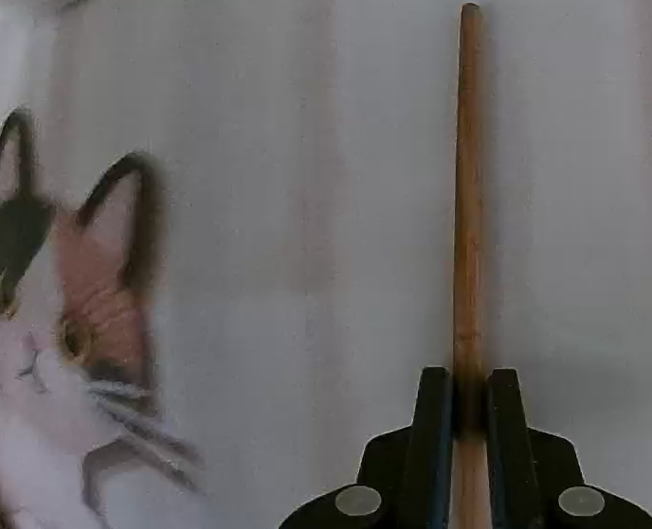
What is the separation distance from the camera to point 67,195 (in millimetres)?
176

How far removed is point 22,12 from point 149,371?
0.134 meters

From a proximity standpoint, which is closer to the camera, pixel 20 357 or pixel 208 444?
pixel 208 444

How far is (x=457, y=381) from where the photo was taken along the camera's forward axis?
0.121m

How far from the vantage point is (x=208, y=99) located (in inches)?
6.11

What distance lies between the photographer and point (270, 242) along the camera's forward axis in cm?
14.9

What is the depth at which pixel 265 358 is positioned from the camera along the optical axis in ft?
0.494

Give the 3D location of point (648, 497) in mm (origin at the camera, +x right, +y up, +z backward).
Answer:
(74, -58, -116)

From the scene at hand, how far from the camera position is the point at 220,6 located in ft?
0.505

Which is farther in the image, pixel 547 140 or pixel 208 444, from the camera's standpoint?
pixel 208 444

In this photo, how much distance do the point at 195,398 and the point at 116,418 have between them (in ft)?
0.112

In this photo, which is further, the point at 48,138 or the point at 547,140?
the point at 48,138

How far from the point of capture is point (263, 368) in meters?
0.151

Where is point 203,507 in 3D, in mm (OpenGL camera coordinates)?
(-39, -71, -161)

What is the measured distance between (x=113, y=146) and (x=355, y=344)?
9.5cm

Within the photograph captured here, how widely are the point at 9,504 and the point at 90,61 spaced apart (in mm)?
171

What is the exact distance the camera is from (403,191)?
136 mm

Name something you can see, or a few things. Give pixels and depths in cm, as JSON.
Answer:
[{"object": "darker wooden chopstick", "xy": [468, 163], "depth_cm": 12.4}]
